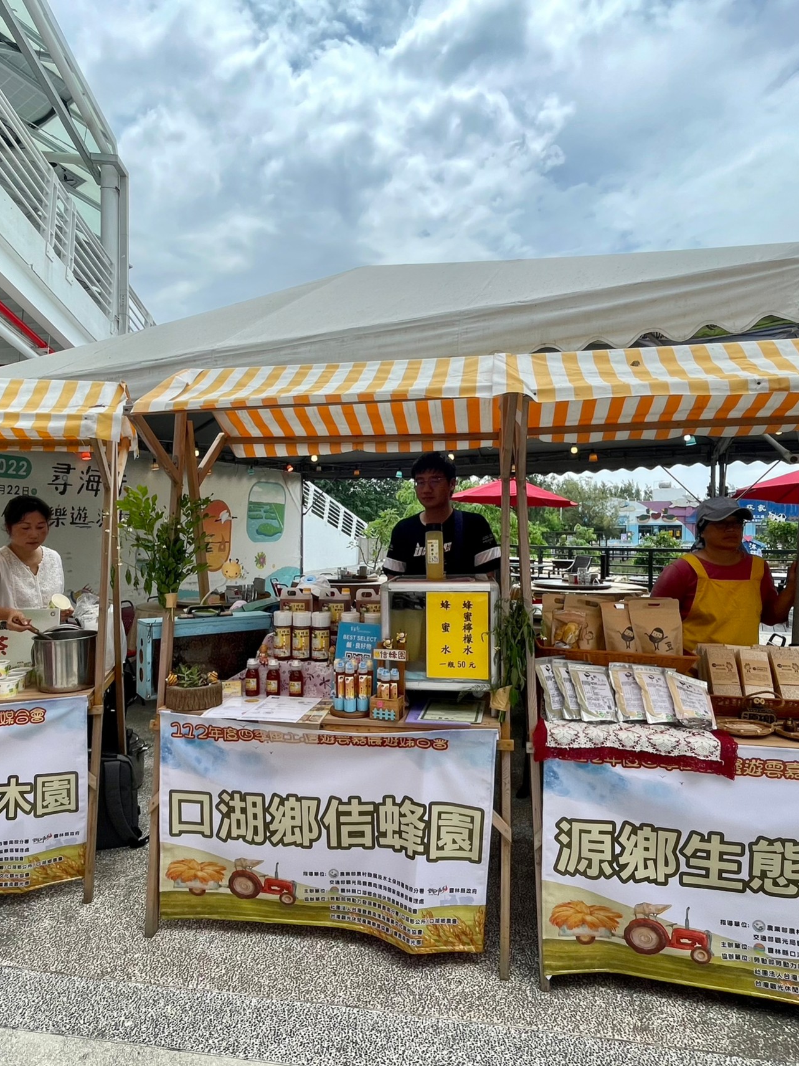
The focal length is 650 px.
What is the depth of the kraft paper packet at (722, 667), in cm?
253.7
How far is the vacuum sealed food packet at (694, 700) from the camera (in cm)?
237.7
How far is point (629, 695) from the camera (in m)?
2.459
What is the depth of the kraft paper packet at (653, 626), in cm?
278.5
